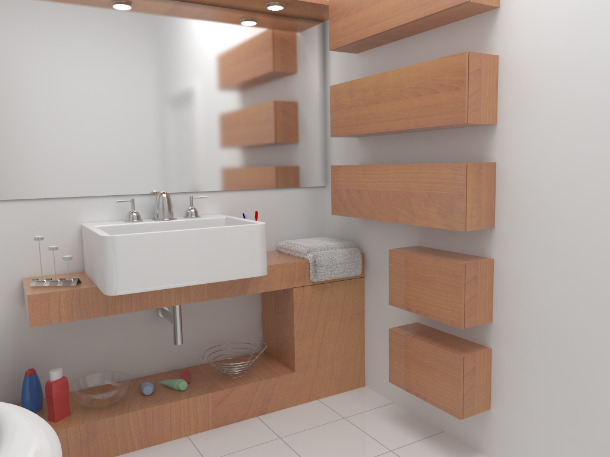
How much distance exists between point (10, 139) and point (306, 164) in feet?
4.62

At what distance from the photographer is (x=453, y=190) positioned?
6.30 ft

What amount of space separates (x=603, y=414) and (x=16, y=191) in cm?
232

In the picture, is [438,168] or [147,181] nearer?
[438,168]

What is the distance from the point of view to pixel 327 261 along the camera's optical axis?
253 centimetres

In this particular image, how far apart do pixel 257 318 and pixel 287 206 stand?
620mm

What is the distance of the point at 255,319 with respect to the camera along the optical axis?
2.81 metres

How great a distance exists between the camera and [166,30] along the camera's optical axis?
2.43m

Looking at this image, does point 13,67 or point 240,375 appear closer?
point 13,67

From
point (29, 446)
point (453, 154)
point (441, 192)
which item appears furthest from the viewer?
point (453, 154)

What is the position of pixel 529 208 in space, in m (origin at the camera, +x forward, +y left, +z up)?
(1.84, -0.78, 0.07)

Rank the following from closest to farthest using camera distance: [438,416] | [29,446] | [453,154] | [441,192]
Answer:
1. [29,446]
2. [441,192]
3. [453,154]
4. [438,416]

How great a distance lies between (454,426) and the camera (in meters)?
2.23

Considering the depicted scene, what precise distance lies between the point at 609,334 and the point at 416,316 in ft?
2.87

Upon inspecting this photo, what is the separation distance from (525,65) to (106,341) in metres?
2.08

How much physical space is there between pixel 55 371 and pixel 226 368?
0.81 m

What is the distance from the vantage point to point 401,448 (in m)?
2.16

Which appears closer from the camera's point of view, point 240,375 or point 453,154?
point 453,154

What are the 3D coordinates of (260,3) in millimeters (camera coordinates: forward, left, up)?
(2501, 210, 1067)

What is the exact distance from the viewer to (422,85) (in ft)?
6.60

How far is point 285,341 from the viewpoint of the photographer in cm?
261

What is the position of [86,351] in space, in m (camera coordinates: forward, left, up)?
(2.39, 0.99, -0.56)

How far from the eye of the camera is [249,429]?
7.69 ft
